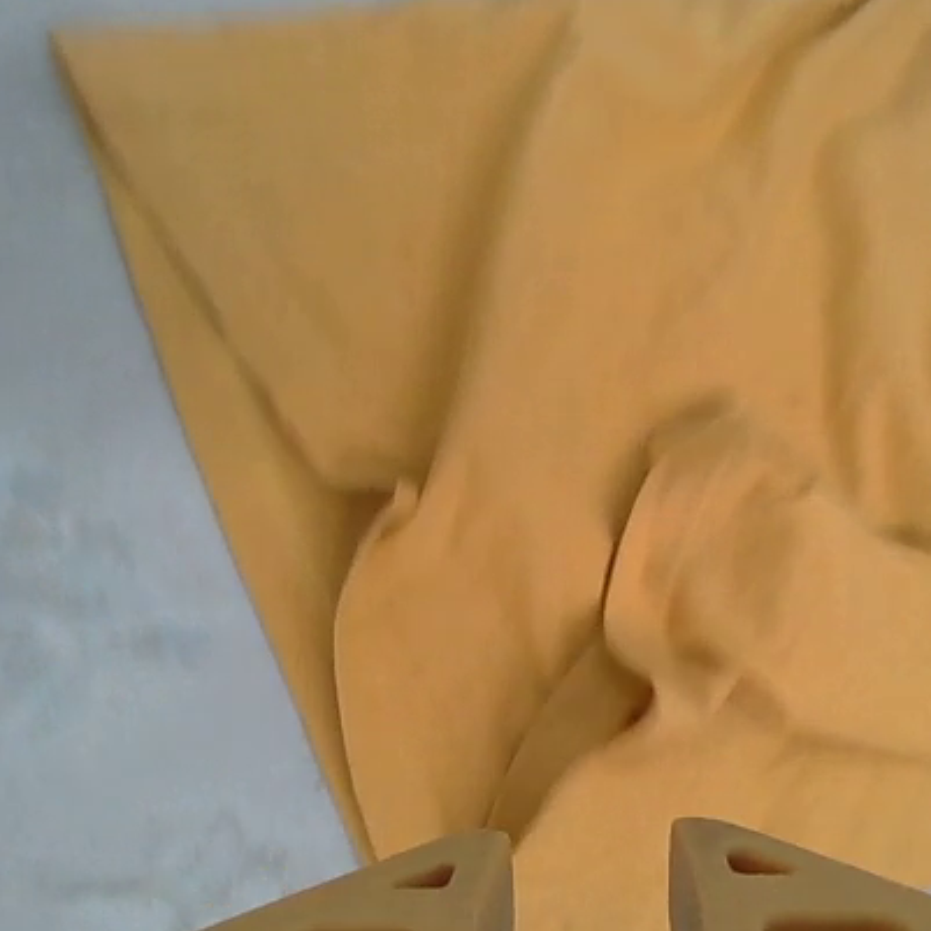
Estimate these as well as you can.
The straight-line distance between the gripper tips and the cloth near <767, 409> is 0.25 m.
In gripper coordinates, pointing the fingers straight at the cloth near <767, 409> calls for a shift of 0.07 m to the right and 0.03 m down.
